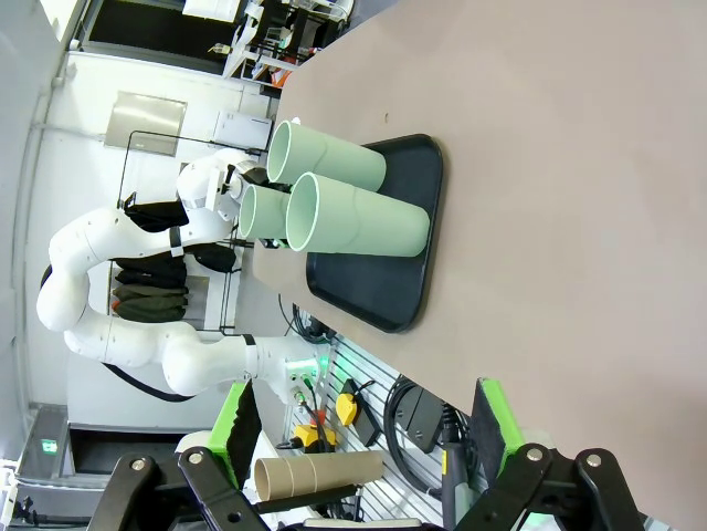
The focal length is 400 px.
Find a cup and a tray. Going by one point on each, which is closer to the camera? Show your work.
Cup: at (301, 149), depth ≈ 49.7 cm
Tray: at (379, 290), depth ≈ 56.7 cm
Comparison: 49.7 < 56.7
Closer: cup
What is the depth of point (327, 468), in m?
0.691
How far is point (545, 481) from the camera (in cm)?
8.9
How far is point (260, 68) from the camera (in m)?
3.128
